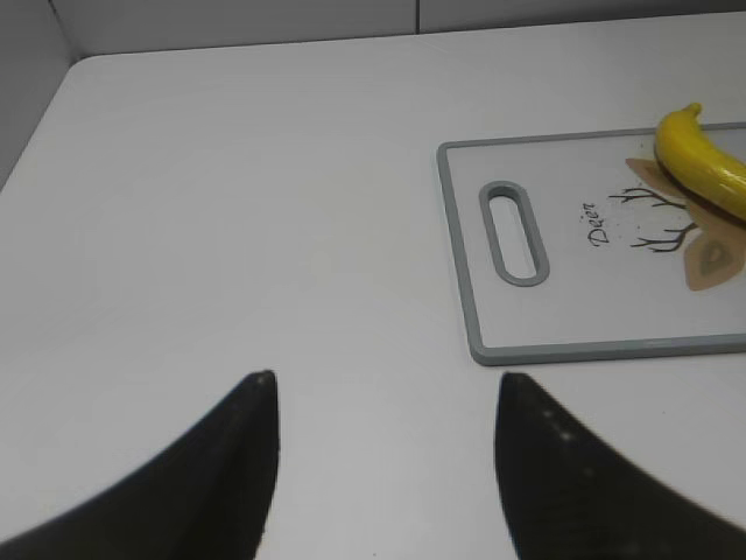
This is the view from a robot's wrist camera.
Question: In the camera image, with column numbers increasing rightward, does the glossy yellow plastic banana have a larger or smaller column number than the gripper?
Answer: larger

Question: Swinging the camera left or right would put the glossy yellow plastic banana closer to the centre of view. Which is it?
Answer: right

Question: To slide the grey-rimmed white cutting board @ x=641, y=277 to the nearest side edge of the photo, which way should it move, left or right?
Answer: right

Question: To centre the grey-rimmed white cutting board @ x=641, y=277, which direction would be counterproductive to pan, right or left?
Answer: left

